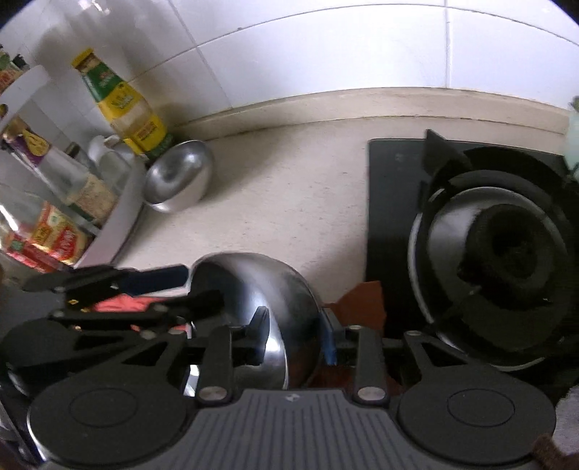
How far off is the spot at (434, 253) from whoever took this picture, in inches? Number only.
8.5
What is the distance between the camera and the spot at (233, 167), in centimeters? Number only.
36.1
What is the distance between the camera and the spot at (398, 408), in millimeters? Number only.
50
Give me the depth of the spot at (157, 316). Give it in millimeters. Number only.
121
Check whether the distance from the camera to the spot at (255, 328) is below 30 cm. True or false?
true
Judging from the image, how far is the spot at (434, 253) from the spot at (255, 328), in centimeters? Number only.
18.0
